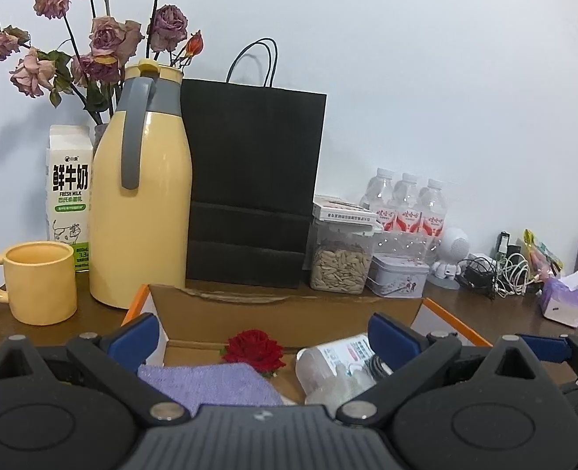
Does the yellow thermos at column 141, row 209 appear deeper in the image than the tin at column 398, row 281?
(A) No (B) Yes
A
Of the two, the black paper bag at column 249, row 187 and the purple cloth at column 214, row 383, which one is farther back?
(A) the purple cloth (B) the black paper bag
B
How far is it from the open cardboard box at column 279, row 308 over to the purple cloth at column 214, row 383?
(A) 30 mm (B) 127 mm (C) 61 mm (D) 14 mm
B
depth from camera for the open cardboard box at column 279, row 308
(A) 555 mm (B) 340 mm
B
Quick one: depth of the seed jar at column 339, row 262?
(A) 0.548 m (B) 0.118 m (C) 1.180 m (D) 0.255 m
A
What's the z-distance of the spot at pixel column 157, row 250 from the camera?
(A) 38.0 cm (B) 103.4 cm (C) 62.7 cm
A
